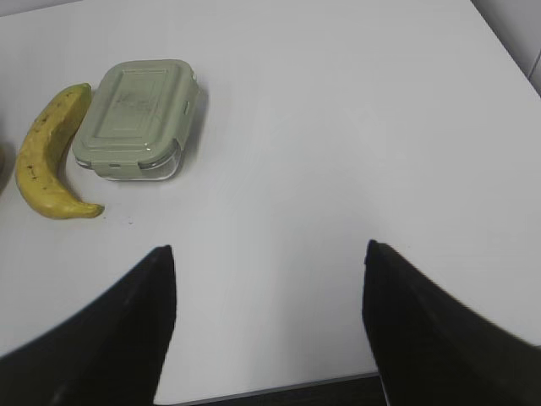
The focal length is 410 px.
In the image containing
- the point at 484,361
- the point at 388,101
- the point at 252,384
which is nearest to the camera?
the point at 484,361

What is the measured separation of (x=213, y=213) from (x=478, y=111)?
297 millimetres

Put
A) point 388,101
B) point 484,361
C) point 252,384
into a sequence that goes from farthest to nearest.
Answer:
point 388,101
point 252,384
point 484,361

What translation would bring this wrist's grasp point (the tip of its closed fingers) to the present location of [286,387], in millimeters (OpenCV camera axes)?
(11, 125, 192)

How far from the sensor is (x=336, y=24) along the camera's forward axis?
554 millimetres

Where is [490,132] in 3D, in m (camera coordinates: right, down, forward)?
(0.221, -0.056, 0.423)

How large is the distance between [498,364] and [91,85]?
1.883ft

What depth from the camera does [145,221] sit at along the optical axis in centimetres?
41.3

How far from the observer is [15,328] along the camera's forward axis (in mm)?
366

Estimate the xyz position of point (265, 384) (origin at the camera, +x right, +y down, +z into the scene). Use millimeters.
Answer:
(-5, 149, 316)

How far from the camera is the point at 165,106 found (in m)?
0.413

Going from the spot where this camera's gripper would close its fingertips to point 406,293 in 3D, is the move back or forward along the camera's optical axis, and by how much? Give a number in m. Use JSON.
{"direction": "back", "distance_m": 0.031}

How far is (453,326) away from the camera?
77 mm

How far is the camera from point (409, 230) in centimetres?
37.2

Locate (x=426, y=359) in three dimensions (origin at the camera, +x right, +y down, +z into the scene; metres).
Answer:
(0.029, 0.033, 0.079)

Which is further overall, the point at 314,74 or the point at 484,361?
the point at 314,74

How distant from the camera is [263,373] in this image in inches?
12.60

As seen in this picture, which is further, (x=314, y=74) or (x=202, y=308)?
(x=314, y=74)

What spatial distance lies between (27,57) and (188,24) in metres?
0.235

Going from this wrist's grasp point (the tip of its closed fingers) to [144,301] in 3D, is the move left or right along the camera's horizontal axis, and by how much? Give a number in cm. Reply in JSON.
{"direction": "left", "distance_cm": 2.8}

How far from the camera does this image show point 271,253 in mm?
376

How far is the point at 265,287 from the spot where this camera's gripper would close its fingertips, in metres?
0.245

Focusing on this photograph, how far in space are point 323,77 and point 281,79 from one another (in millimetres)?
50

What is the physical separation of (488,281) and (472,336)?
0.994 feet

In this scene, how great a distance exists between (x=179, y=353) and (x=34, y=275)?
0.168 metres

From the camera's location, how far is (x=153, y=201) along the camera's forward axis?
425mm

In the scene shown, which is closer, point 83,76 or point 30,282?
point 30,282
